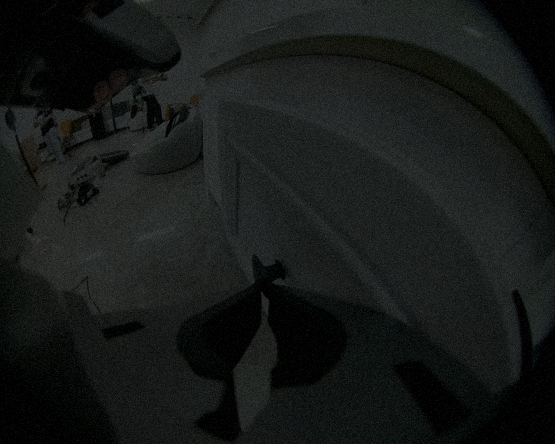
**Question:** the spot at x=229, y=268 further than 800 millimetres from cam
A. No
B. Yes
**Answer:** A

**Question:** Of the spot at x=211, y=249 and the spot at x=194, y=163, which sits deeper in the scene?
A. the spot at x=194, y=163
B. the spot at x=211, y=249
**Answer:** A

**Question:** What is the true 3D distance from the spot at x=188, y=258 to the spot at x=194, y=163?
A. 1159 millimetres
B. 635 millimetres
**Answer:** A

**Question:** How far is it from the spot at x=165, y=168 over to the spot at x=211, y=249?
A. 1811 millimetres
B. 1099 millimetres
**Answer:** B

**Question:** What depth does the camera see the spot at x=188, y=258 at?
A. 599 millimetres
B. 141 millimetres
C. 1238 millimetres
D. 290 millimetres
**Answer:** A

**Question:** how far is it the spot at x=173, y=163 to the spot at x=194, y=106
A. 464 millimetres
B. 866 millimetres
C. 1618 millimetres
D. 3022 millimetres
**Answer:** B

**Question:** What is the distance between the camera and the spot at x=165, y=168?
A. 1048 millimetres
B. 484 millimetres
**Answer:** A

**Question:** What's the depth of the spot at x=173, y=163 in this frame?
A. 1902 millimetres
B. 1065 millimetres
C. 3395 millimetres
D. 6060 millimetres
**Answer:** B

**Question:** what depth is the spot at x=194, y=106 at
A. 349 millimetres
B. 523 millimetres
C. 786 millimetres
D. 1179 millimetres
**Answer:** D

